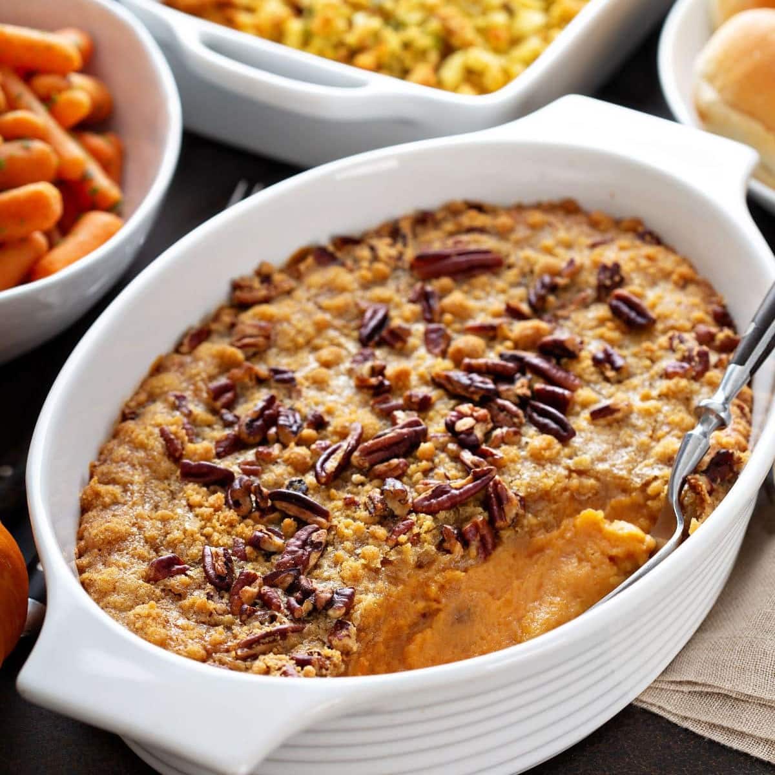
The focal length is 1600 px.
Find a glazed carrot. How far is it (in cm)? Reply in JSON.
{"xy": [78, 243], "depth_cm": 61.1}
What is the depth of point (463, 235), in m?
0.61
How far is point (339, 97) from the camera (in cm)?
64.6
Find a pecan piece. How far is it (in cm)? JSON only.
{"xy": [454, 262], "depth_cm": 59.9}
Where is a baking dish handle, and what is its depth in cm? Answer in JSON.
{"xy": [642, 143], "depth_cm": 61.0}
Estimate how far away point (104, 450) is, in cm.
54.5
